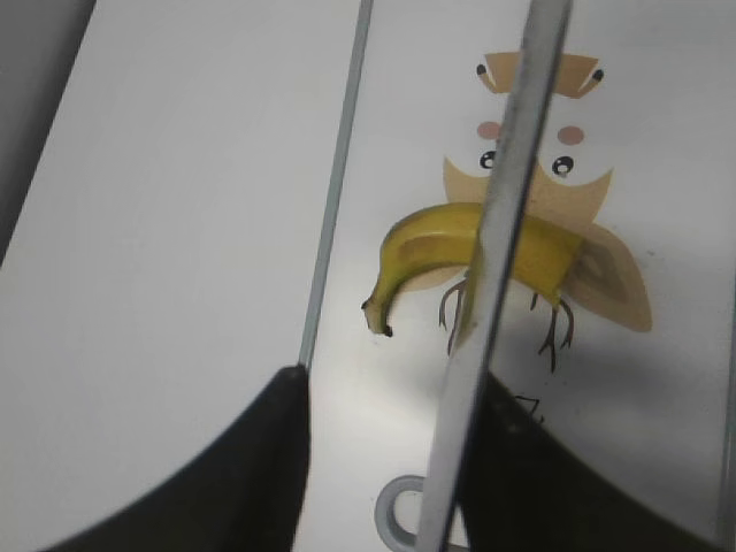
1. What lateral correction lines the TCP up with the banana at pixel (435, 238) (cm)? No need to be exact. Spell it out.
Three centimetres right
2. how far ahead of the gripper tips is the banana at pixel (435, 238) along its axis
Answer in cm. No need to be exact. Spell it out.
Seventeen centimetres
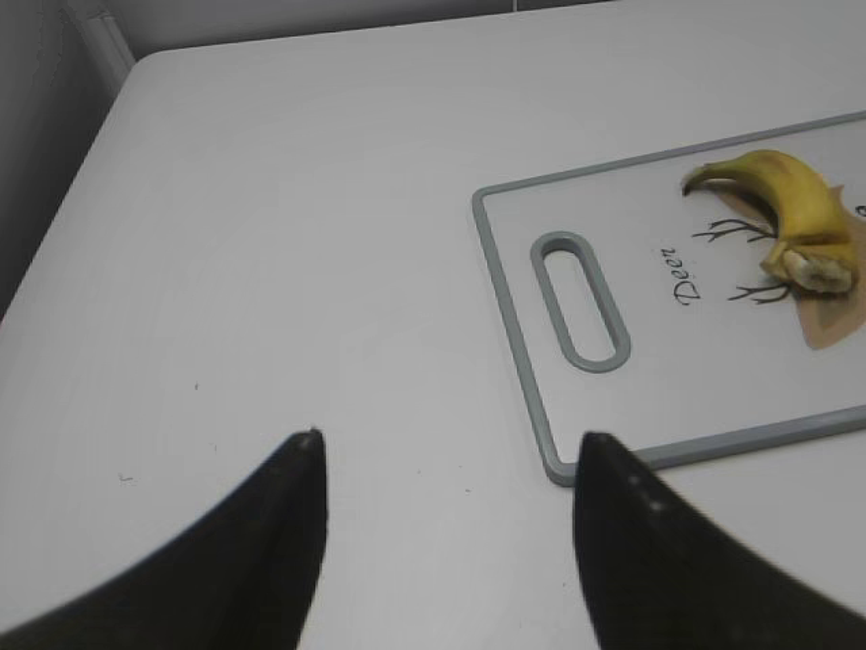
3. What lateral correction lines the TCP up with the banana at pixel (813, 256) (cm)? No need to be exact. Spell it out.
Twenty-one centimetres right
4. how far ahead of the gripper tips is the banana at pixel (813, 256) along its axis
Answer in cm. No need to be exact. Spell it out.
Twenty-seven centimetres
